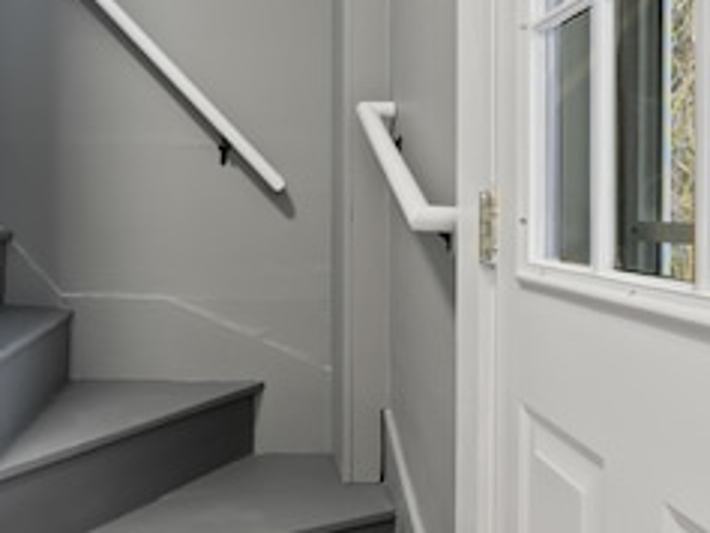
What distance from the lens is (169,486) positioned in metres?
2.12

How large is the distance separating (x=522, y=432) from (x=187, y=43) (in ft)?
5.37

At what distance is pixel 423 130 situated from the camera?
1812 mm

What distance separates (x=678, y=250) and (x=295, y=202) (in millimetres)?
1713

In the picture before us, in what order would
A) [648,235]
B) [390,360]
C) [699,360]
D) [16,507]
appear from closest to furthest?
[699,360]
[648,235]
[16,507]
[390,360]

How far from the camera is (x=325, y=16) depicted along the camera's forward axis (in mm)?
2543

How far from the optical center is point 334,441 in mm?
2458

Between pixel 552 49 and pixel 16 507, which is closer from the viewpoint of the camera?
pixel 552 49

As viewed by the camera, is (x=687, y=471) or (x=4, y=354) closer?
(x=687, y=471)

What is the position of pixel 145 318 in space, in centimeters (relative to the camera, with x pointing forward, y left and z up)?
(252, 55, -14)

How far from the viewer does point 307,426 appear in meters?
2.53

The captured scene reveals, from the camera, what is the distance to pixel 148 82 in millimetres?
2498

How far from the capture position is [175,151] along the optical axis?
98.9 inches

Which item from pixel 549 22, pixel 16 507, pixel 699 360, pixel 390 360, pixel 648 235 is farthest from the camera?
pixel 390 360

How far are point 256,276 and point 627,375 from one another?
1702mm

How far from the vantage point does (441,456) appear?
1658 millimetres

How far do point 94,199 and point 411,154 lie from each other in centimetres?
98

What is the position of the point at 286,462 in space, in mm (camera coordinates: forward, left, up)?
(2402, 176, -478)

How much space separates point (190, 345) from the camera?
252cm

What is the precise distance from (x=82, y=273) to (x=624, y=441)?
185 cm

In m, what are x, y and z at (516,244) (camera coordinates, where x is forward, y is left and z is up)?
(1.24, -0.19, 0.03)

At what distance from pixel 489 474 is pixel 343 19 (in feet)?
4.18
